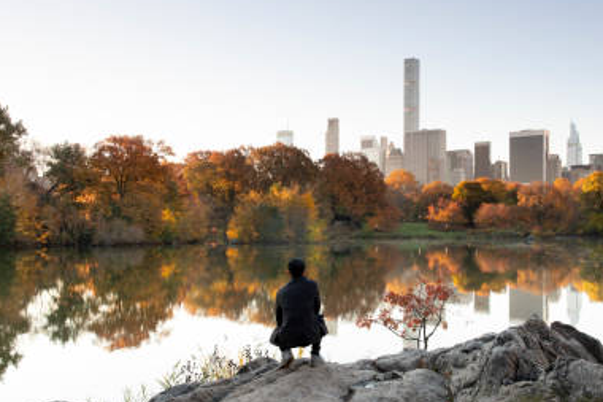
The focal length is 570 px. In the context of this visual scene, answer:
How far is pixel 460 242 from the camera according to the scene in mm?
66462

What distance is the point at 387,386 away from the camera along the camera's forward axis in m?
7.38

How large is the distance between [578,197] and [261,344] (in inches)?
2804

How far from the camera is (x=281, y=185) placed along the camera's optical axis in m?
64.6

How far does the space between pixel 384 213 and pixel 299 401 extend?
69.1m

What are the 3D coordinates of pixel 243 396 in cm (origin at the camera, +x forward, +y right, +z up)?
(672, -67, -229)

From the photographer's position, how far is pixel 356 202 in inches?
2869

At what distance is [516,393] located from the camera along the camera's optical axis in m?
6.20

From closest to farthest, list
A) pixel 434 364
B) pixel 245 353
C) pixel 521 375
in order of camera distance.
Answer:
pixel 521 375, pixel 434 364, pixel 245 353

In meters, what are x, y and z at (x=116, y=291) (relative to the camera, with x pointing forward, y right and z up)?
(23.30, -7.31, -3.61)

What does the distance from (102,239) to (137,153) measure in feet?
29.5

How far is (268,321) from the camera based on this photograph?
1698 centimetres

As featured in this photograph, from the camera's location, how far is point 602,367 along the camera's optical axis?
6.01 metres

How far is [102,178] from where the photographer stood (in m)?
52.9

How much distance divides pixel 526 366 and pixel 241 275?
22.9m

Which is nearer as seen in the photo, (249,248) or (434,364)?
(434,364)

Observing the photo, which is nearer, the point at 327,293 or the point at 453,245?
the point at 327,293

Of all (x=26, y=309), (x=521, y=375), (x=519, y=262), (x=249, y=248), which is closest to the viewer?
(x=521, y=375)

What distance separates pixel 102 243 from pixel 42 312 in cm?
3386

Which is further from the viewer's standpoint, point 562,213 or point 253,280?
point 562,213

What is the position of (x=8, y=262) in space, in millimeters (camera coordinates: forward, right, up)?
(35446, -17373, -3720)

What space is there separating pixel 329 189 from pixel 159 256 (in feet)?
107

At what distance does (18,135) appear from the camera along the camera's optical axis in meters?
54.3
